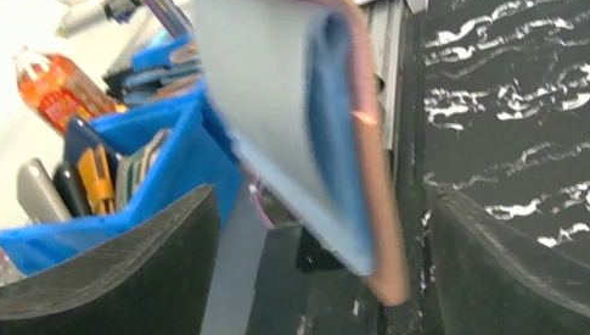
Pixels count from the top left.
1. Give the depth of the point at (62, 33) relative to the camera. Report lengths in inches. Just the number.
53.6
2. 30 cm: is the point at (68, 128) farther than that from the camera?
yes
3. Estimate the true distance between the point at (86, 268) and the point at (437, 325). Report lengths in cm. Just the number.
32.0
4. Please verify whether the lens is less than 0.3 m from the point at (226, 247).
no
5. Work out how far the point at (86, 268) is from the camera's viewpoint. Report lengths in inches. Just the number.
3.5
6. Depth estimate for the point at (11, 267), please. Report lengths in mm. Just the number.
751
